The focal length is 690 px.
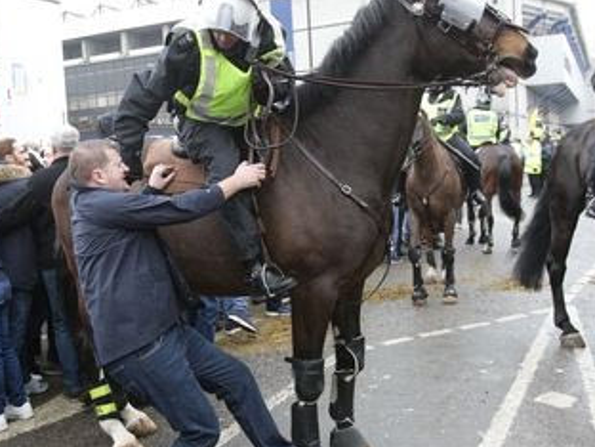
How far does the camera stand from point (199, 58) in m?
3.63

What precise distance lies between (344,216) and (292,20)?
55743 mm

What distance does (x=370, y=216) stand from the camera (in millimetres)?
3888

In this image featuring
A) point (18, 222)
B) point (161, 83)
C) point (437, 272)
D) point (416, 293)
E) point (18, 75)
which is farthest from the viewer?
point (18, 75)

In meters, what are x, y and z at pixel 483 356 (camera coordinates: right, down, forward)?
(1.63, 1.17, 6.22)

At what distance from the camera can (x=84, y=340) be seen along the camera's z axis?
504 centimetres

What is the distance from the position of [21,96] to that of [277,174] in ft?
72.4

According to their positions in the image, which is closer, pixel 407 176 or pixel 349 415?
pixel 349 415

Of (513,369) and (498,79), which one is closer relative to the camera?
(498,79)

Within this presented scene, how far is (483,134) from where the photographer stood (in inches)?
560

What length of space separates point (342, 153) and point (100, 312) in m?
1.60

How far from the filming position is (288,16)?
5706 cm

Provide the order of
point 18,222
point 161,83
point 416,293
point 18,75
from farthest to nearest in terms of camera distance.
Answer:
point 18,75
point 416,293
point 18,222
point 161,83

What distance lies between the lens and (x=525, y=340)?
667cm

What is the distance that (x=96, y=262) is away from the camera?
3.30 metres

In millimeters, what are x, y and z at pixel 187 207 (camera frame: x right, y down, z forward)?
(-516, -76, 3216)

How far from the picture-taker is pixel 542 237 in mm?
7453

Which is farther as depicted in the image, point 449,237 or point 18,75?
point 18,75

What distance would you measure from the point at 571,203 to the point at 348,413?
3.79 m

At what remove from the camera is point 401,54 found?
3977 millimetres

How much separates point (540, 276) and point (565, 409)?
9.44ft

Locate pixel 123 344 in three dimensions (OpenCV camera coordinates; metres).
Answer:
(-0.82, 0.57, 3.21)

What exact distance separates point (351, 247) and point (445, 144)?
6.62 metres
